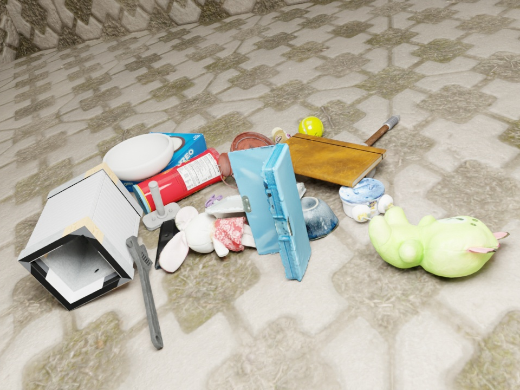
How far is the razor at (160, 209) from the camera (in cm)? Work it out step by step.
Opposite edges: (148, 182), (177, 213)
Real size across the view ≈ 9.2 cm
Apparent size = √((177 - 148)² + (213 - 182)²) = 42 px
Focal length ≈ 500 px
Depth = focal length × real size / apparent size = 500 × 9.2 / 42 = 109.5 cm
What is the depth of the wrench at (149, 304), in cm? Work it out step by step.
Opposite edges: (133, 236), (162, 348)
Real size across the view ≈ 21.0 cm
Apparent size = √((162 - 133)² + (348 - 236)²) = 116 px
Depth = focal length × real size / apparent size = 500 × 21.0 / 116 = 90.5 cm
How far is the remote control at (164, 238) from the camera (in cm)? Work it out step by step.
Opposite edges: (175, 224), (154, 267)
Real size across the view ≈ 10.0 cm
Apparent size = √((175 - 154)² + (267 - 224)²) = 48 px
Depth = focal length × real size / apparent size = 500 × 10.0 / 48 = 104.2 cm
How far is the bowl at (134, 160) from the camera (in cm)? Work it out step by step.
Opposite edges: (110, 169), (173, 144)
Real size across the view ≈ 16.8 cm
Apparent size = √((173 - 110)² + (169 - 144)²) = 68 px
Depth = focal length × real size / apparent size = 500 × 16.8 / 68 = 123.5 cm
